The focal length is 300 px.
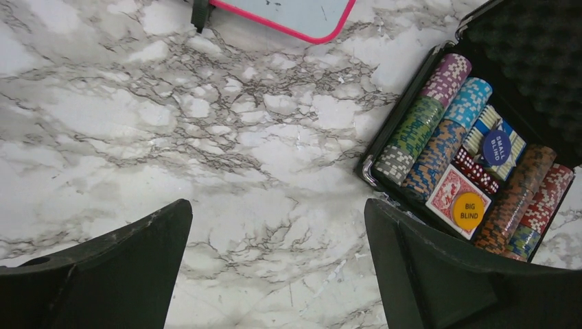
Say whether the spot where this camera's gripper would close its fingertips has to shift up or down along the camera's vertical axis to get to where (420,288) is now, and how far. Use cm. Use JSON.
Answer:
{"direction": "down", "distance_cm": 1.7}

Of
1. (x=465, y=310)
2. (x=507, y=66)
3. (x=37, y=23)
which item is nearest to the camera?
(x=465, y=310)

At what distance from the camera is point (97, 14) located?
0.29 metres

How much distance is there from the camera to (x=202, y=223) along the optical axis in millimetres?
326

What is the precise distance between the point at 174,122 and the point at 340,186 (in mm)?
205

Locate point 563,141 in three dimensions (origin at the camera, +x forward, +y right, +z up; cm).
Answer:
(41.8, 38.3, 3.8)

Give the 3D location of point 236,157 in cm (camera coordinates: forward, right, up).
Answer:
(33.3, -6.4, 1.2)

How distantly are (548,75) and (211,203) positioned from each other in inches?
16.90

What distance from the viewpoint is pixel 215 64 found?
32.2 cm

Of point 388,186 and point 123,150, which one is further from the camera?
point 388,186

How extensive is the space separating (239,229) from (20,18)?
0.954 ft

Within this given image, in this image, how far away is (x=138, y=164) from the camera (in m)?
0.31

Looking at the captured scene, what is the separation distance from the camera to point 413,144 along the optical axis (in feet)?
1.12

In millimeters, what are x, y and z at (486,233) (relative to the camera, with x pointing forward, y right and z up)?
(394, 258, -88)

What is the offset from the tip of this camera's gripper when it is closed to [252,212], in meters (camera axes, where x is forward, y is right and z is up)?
(0.191, -0.040, -0.032)

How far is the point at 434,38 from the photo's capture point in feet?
1.31

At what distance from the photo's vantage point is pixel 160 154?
31.1 cm

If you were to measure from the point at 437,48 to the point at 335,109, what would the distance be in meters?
0.15

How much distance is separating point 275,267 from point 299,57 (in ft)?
0.82

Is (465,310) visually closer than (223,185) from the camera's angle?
Yes

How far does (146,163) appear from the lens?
308mm

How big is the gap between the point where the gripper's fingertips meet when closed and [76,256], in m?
0.09

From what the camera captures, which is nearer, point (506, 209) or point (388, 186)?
point (388, 186)

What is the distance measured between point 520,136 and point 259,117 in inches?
14.53

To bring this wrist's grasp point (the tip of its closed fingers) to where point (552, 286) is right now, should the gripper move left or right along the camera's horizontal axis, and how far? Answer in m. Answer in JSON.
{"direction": "right", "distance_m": 0.049}

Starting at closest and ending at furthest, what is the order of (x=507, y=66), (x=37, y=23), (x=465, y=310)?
(x=465, y=310) → (x=37, y=23) → (x=507, y=66)

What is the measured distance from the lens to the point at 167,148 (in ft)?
1.02
